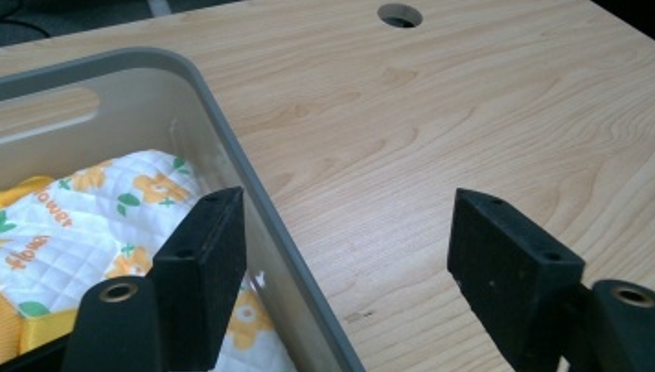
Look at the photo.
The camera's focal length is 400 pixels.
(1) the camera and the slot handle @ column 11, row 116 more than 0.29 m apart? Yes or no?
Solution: No.
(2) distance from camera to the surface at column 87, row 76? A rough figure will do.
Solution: I'd estimate 22 cm.
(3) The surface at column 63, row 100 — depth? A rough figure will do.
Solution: Estimated at 22 cm.
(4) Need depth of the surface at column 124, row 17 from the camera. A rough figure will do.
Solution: The camera is 144 cm from the surface at column 124, row 17.
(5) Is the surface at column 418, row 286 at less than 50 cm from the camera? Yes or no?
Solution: Yes.
